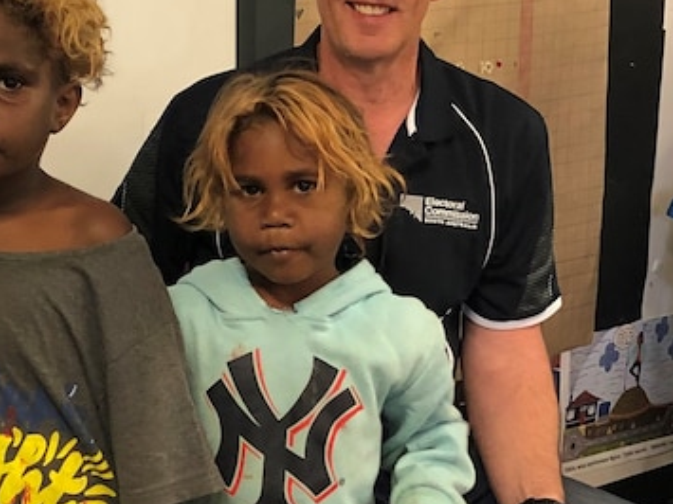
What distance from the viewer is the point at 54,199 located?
4.05ft

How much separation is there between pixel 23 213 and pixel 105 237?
0.08 meters

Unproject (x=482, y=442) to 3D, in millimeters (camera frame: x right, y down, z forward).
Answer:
(173, 228, 1663)

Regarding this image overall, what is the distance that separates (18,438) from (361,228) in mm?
384

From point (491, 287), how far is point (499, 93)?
238mm

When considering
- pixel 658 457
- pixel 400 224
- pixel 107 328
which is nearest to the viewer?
pixel 107 328

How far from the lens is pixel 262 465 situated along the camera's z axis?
129cm

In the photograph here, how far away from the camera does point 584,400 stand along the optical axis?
2705 millimetres

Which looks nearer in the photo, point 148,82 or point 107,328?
point 107,328

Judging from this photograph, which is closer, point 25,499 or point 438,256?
point 25,499

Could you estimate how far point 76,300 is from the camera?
1183 millimetres

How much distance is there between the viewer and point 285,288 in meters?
1.33

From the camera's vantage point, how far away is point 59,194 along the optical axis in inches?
48.9

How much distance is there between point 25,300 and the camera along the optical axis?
117 centimetres

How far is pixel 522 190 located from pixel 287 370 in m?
0.51

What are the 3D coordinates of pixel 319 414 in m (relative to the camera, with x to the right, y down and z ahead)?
(-0.02, 0.15, 1.29)

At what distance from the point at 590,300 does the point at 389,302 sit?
4.46ft

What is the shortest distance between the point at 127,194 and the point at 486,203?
42 centimetres

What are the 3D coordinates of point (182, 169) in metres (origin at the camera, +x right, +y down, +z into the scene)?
(-0.18, -0.10, 1.57)

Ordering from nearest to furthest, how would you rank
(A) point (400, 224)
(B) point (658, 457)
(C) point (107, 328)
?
(C) point (107, 328) < (A) point (400, 224) < (B) point (658, 457)

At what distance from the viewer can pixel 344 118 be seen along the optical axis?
130cm

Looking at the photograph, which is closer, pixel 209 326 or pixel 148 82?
pixel 209 326

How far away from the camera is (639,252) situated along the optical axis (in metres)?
2.70
